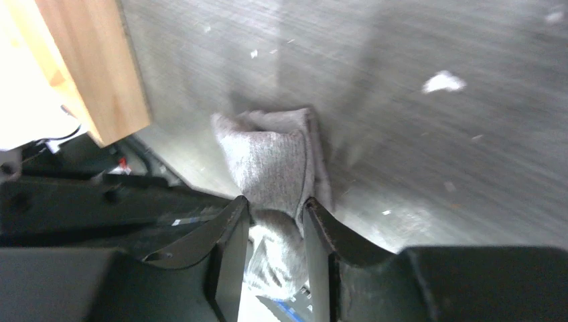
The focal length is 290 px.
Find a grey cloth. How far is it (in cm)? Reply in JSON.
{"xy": [268, 141], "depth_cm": 12.7}
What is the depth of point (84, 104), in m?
0.22
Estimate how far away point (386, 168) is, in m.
0.12
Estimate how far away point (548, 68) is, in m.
0.07
